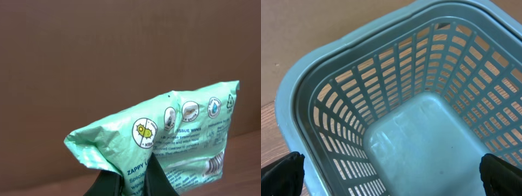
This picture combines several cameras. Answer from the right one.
| fingertips → the grey basket at [294, 103] | 5.8 in. |
